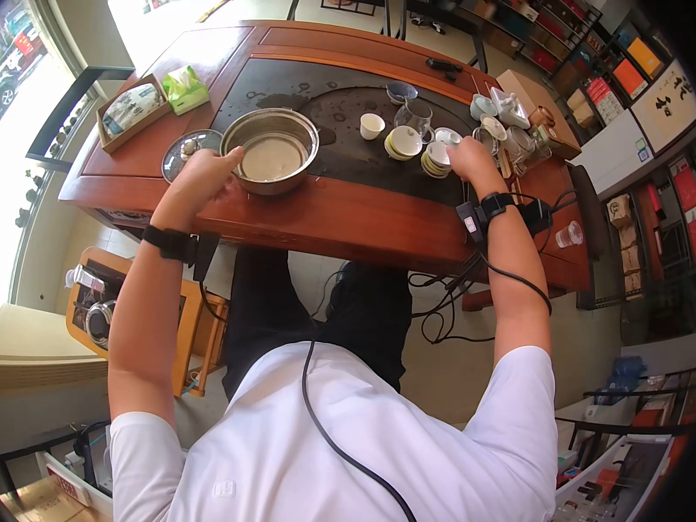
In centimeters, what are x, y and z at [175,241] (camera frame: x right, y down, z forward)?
(-21.1, -2.5, 28.0)

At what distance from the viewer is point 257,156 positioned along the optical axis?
0.443 m

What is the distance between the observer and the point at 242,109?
20.64 inches

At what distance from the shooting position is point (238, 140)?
0.423 metres

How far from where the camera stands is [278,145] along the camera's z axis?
454mm

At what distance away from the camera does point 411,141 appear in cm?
51.7

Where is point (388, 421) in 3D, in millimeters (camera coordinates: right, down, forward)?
(50, 178, 258)

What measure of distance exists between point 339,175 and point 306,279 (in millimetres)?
729

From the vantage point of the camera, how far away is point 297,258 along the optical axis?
3.894ft

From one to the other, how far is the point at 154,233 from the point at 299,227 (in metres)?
0.297

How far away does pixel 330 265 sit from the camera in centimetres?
126.5

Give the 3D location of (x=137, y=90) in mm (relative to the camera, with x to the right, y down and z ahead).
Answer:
(-553, -471, 441)

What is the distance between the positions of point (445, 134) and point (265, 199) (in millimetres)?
440

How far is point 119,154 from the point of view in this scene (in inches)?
17.47

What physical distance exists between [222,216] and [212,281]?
59.5 cm

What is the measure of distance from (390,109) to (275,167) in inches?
14.85

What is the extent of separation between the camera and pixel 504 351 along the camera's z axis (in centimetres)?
30.4

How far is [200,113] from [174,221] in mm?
406
